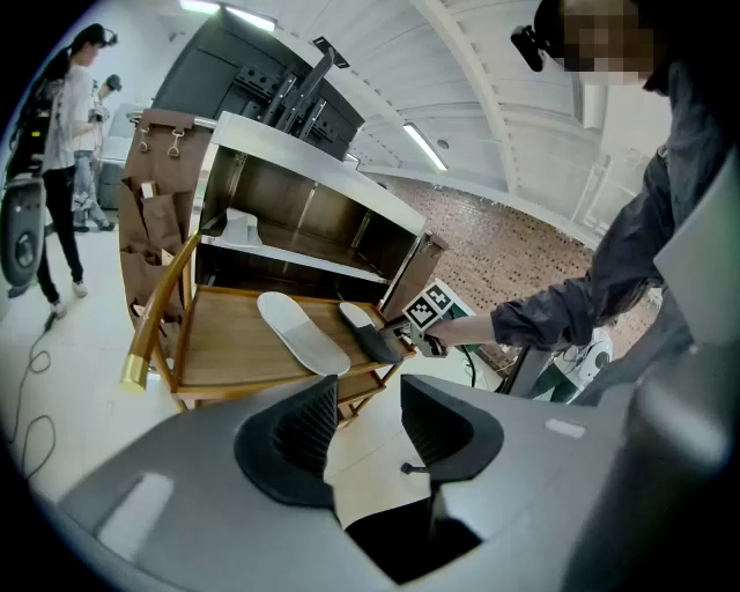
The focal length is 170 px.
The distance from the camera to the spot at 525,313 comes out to 258 mm.
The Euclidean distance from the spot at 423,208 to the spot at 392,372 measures 3935 mm.
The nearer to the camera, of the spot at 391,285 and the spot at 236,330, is the spot at 236,330.
